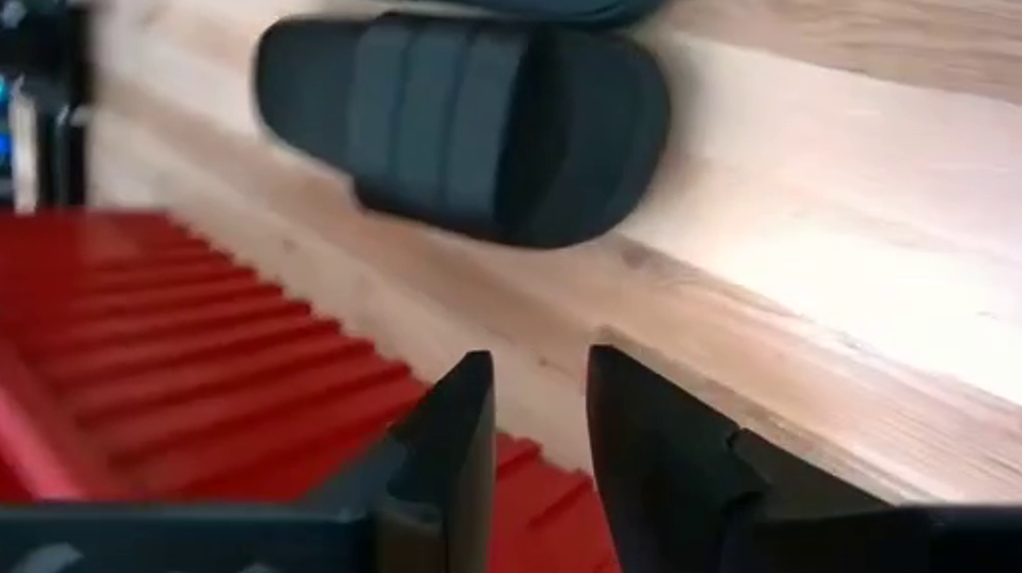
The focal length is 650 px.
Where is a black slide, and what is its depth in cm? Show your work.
Pixel: (489, 122)
Endpoints: (446, 228), (471, 20)
Size in pixels = √((471 − 446)² + (228 − 20)²) = 209 px
Physical size ≈ 9.2 cm
Distance = focal length × physical size / size in pixels = 650 × 9.2 / 209 = 28.6 cm
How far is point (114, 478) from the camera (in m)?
0.218
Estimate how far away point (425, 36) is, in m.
0.285
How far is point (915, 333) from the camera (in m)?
0.229
